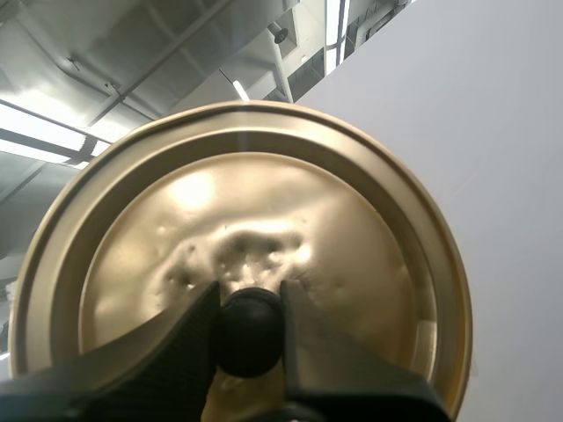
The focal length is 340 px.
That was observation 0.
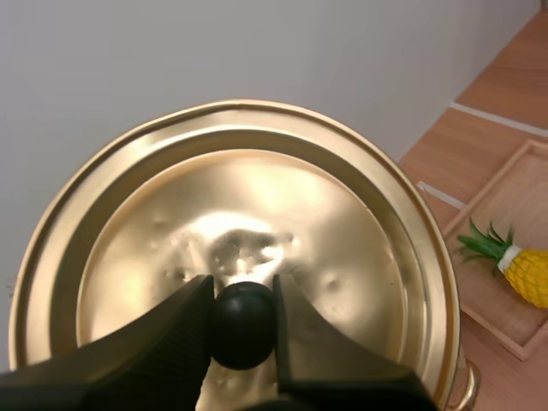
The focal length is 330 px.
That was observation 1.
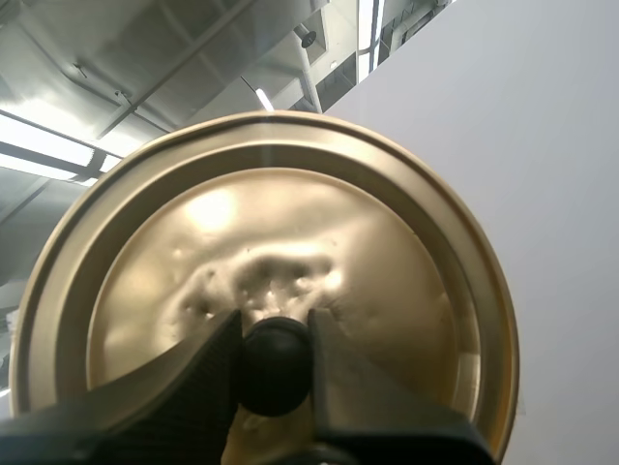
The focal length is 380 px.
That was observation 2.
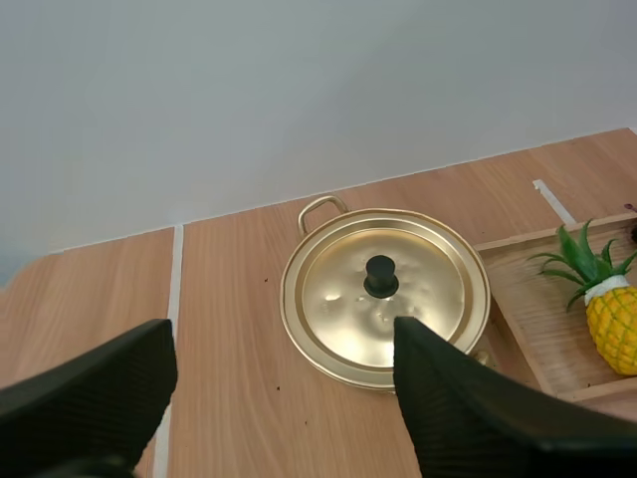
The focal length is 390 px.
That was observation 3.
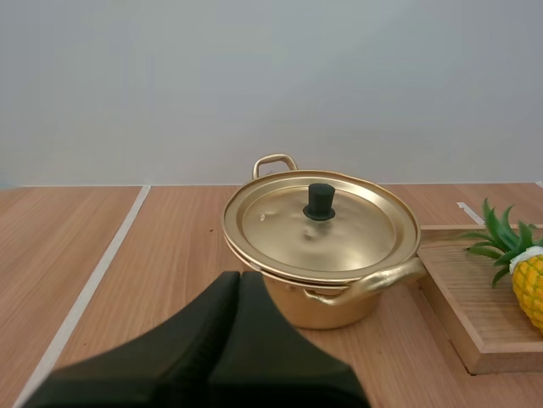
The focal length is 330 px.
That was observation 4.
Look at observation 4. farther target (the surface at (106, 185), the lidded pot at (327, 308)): the surface at (106, 185)
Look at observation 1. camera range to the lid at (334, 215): 143 mm
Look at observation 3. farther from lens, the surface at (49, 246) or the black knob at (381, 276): the surface at (49, 246)
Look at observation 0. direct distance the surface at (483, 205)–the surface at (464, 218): 22 mm
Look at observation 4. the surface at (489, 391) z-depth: 232 mm
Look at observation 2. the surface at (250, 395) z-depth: 113 mm
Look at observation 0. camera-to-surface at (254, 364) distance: 110 mm
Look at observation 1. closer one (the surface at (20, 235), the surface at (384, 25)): the surface at (20, 235)
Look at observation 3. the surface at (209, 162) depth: 439 mm
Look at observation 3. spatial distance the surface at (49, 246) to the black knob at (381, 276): 442 mm
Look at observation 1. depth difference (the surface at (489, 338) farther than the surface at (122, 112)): 101 mm
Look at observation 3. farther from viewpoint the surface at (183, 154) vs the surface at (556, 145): the surface at (556, 145)
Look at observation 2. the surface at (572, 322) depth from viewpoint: 336 mm
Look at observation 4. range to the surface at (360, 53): 411 mm
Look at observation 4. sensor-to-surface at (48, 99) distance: 415 mm
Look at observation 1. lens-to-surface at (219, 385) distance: 130 mm
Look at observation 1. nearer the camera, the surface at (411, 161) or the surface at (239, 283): the surface at (239, 283)
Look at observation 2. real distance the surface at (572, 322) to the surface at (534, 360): 48 mm
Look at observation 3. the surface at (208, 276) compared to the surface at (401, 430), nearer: the surface at (401, 430)
